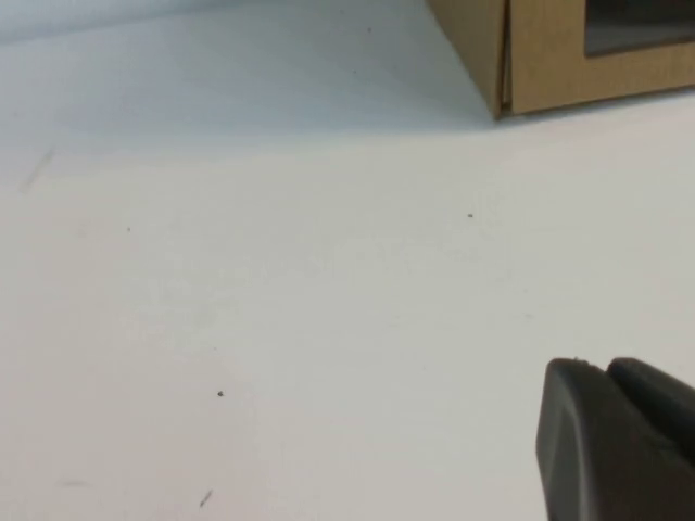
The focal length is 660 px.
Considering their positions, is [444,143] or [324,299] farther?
[444,143]

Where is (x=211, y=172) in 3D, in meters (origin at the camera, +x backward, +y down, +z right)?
(-0.438, -0.065, -0.086)

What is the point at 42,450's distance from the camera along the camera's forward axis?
0.280m

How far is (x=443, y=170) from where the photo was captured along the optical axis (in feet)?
1.329

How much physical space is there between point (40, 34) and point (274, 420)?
0.580 metres

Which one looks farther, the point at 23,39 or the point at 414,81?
the point at 23,39

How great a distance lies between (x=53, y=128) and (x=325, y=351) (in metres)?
0.337

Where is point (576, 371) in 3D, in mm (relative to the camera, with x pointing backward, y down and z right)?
(-110, 17, 39)

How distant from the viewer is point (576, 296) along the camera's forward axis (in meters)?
0.310

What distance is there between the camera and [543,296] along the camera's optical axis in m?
0.313

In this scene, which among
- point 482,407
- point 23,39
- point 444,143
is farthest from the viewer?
point 23,39

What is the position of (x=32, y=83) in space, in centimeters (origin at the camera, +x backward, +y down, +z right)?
(-59.2, -16.6, -27.5)

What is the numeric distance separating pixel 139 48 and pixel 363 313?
434 millimetres

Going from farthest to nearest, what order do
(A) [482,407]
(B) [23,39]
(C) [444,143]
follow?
(B) [23,39] > (C) [444,143] > (A) [482,407]

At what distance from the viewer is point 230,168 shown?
438mm

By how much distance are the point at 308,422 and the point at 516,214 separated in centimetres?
17.0

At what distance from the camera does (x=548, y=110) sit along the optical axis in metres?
0.445

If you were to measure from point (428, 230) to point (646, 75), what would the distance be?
0.612 ft

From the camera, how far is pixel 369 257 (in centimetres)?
35.0

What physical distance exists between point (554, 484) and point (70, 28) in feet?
2.346

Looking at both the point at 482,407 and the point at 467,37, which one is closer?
the point at 482,407

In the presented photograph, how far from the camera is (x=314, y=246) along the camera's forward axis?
0.363 m

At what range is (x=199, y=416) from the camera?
28.3cm
